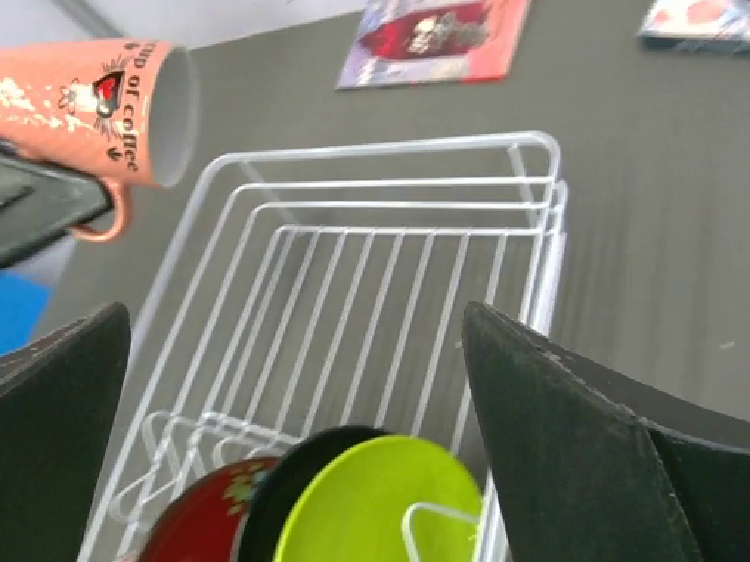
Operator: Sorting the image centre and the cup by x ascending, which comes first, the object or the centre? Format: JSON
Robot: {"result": "the object"}
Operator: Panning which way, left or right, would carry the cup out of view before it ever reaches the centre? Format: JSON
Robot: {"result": "right"}
